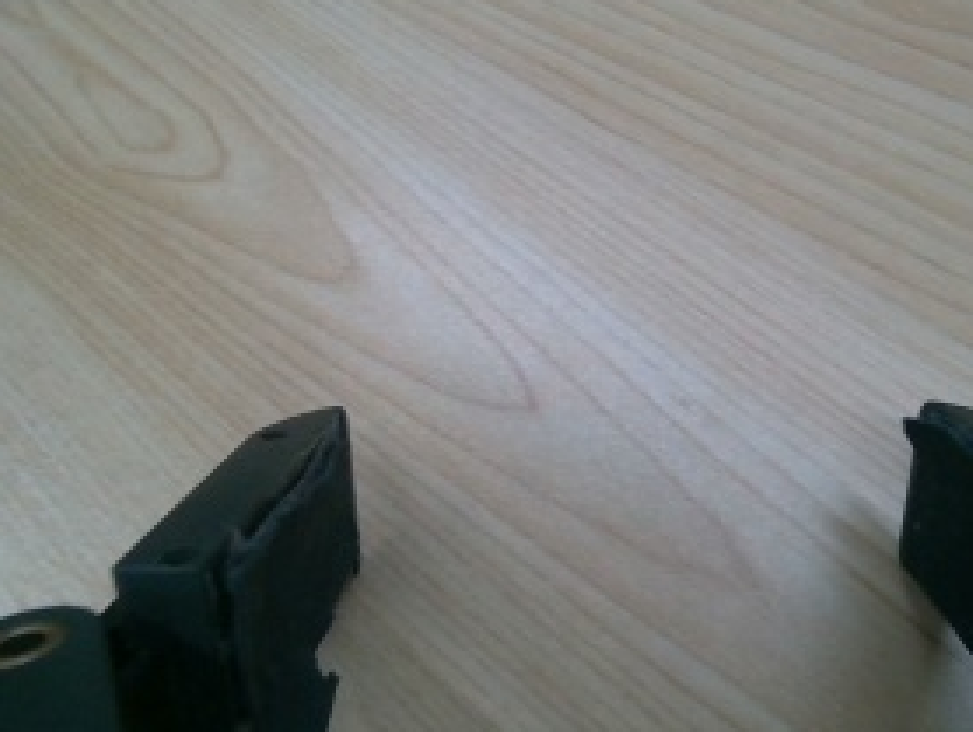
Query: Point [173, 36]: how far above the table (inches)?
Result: 0.0
